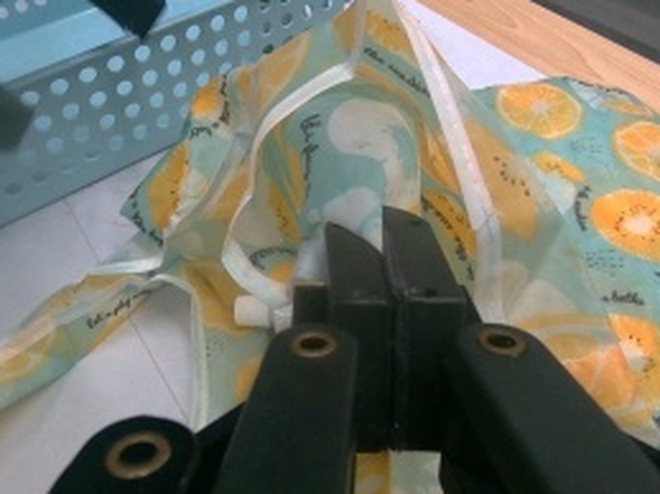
what is distance of the spot at (x=215, y=314) to the camera
About 0.243 m.
What distance separates the spot at (x=70, y=115) from the camera?
About 0.277 m.
Can you tell how far the bag at (x=602, y=235) is from the camera?
About 0.280 m.
Tell me the distance from the viewpoint to the spot at (x=533, y=72).
About 0.379 m.
Which is more close to camera, the spot at (x=408, y=278) or the spot at (x=67, y=403)?
The spot at (x=408, y=278).
Depth estimate for the spot at (x=42, y=98), please.
About 0.260 m.
What's the camera depth reading for the spot at (x=103, y=373)?
About 0.250 m.
Between the spot at (x=215, y=314) and the bag at (x=602, y=235), what's the distance?
About 0.194 m.
